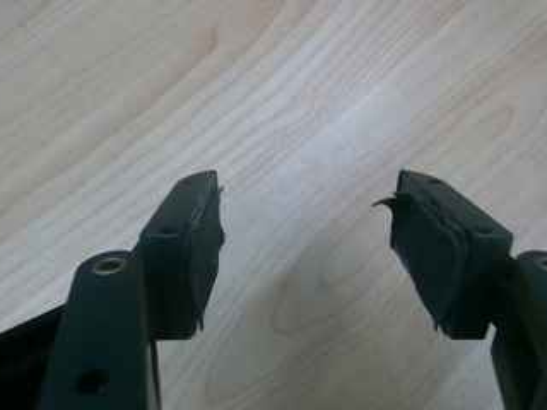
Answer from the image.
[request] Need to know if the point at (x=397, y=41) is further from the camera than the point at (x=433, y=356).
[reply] Yes
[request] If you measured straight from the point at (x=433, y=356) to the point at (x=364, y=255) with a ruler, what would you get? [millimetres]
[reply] Straight line: 39 mm.
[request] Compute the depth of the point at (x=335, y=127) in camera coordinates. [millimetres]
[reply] About 156 mm.
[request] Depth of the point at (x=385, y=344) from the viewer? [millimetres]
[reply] 120 mm, roughly.
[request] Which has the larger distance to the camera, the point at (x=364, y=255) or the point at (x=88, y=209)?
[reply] I'd go with the point at (x=88, y=209).
